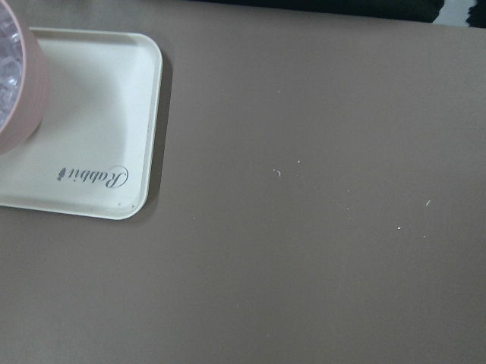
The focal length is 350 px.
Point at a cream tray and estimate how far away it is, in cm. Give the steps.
Position in the image: (83, 152)
Endpoints: (69, 214), (91, 31)
Apparent size = sqrt((91 - 69)^2 + (214 - 31)^2) = 184 px
Actual size ≈ 22.0 cm
Distance from the camera = focal length * actual size / apparent size = 350 * 22.0 / 184 = 41.8 cm
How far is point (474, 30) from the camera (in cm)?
38.9
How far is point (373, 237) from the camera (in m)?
0.391
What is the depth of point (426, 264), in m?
0.385
